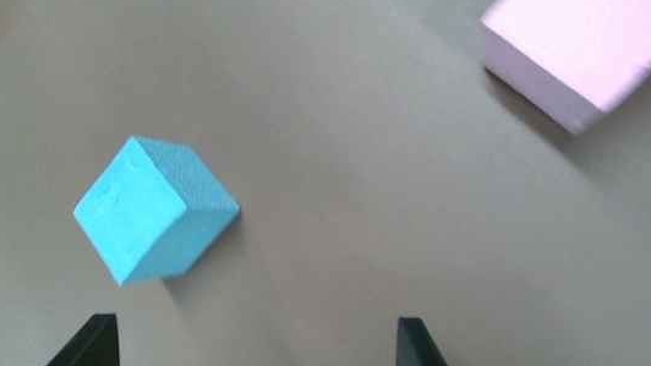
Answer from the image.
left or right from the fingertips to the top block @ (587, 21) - right
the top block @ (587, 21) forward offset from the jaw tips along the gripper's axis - 1.5 in
